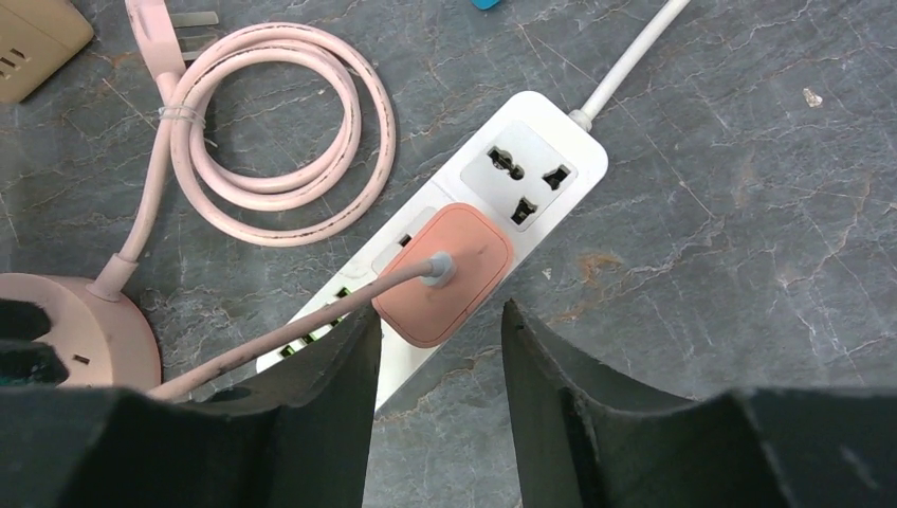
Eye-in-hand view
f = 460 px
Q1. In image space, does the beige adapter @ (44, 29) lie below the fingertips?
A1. No.

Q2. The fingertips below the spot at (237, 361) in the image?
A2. No.

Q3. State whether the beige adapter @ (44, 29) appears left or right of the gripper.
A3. Left.

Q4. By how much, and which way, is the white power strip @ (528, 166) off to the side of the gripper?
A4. 3.4 centimetres right.

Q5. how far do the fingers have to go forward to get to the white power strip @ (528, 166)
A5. ~5.8 centimetres.

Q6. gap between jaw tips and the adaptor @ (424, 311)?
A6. ~1.8 centimetres.

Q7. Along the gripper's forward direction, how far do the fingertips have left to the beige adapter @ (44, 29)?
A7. ~13.6 centimetres.

